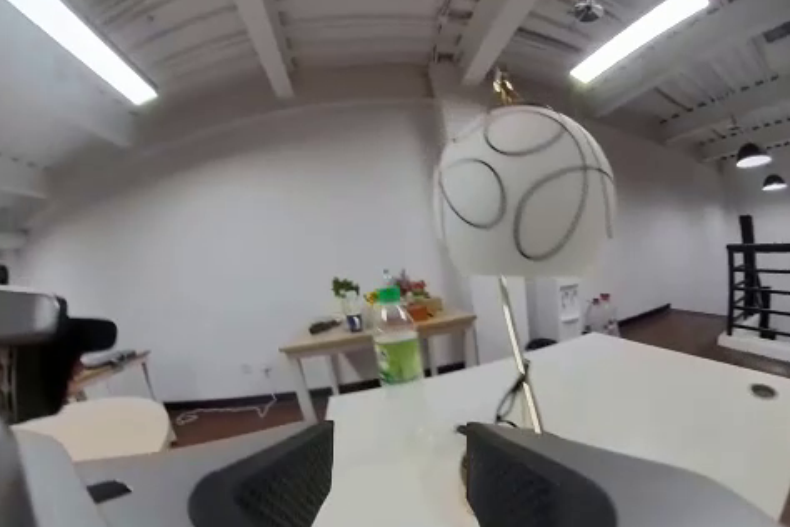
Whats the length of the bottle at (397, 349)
The estimate for the length of the bottle at (397, 349) is 12.8 centimeters.
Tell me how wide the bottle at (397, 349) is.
The estimated width of the bottle at (397, 349) is 5.5 centimeters.
